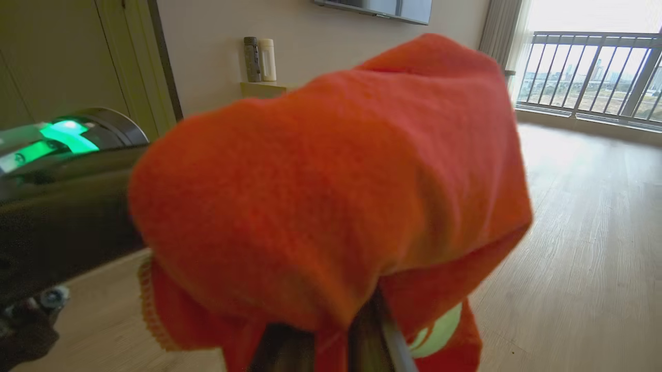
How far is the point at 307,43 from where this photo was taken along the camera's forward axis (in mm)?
1459

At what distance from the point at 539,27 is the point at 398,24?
204.3 centimetres

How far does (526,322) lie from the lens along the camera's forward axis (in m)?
0.661

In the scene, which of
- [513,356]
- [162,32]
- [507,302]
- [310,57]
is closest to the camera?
[513,356]

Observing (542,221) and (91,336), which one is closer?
(91,336)

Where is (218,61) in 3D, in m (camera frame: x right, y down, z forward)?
(-0.547, -0.607, 1.246)

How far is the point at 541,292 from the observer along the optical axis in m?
0.750

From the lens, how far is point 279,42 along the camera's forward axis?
1364 mm

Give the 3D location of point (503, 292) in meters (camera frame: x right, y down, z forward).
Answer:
(0.520, 0.323, 0.752)

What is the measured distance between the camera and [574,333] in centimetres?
62.6

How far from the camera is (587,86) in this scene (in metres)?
2.562

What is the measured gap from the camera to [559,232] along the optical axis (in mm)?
1012

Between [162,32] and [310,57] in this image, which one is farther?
[310,57]

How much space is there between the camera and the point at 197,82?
1.233 meters

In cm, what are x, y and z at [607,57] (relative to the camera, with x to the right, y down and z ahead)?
(280.6, -129.5, 240.9)

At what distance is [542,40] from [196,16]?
11.166 ft

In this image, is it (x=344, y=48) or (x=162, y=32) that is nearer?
(x=162, y=32)

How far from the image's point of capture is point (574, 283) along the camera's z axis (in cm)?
77.6

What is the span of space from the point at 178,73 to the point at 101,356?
3.629ft

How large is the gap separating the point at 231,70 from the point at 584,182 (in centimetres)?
207.0

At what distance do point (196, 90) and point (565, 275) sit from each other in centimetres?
167.1

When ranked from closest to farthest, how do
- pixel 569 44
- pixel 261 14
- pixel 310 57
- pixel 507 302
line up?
pixel 507 302, pixel 261 14, pixel 310 57, pixel 569 44

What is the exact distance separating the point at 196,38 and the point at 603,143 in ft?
10.417
